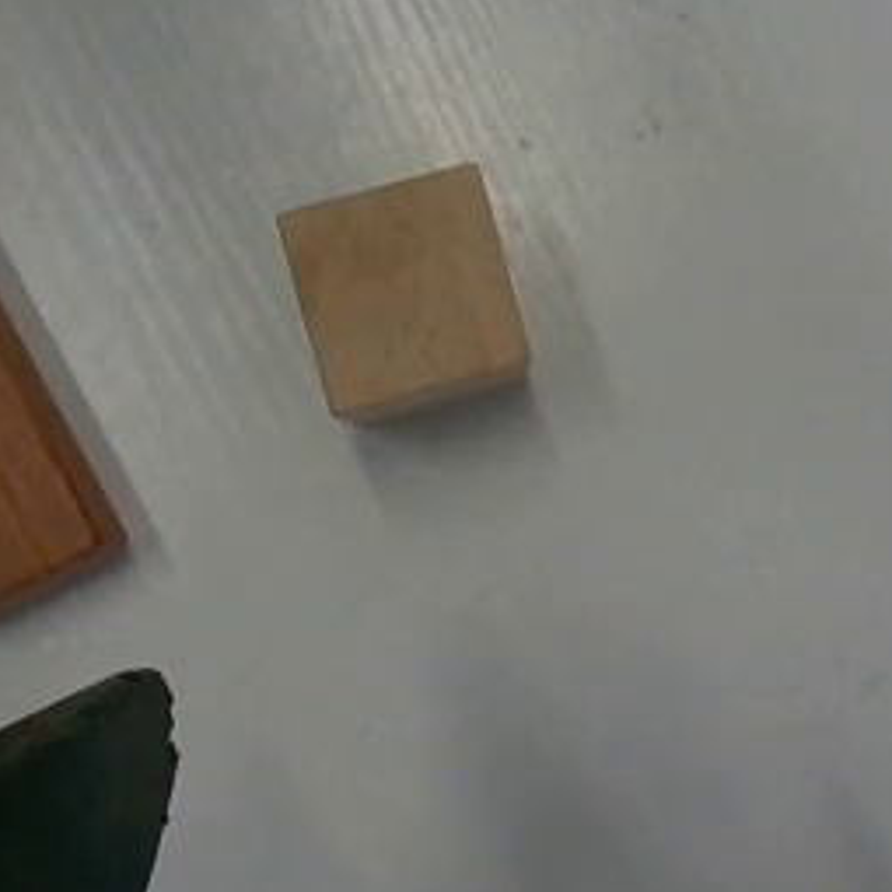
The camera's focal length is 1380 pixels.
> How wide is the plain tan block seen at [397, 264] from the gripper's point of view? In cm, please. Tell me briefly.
My estimate is 2.9 centimetres.
